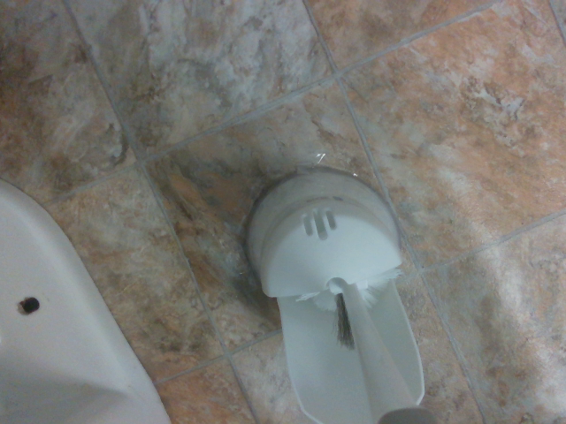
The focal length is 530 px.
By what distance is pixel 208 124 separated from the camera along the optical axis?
49.0 cm

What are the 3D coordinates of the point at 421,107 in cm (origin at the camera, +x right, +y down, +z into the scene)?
(12.2, -9.0, 48.0)

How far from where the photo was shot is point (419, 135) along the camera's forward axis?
0.482m

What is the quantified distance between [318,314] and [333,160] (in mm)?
147

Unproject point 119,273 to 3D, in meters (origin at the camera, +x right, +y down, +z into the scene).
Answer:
(-0.155, 0.062, 0.506)

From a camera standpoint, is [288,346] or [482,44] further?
[482,44]

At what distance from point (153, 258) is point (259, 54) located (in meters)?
0.212

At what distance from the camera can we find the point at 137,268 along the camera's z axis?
505 millimetres

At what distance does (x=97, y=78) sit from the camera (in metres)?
0.490

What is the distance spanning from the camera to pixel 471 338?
0.498m

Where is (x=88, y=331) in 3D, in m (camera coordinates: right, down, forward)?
(-0.176, 0.112, 0.487)

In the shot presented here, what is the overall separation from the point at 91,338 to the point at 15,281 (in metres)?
0.086

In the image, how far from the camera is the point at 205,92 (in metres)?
0.487

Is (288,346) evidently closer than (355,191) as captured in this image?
Yes

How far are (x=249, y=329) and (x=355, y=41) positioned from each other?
28.1cm

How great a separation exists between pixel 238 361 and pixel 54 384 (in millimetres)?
166

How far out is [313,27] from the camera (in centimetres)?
47.6

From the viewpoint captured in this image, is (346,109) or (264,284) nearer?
(264,284)

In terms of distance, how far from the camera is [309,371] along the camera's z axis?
14.99 inches

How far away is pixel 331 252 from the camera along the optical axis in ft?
1.049

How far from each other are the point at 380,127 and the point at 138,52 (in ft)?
0.749
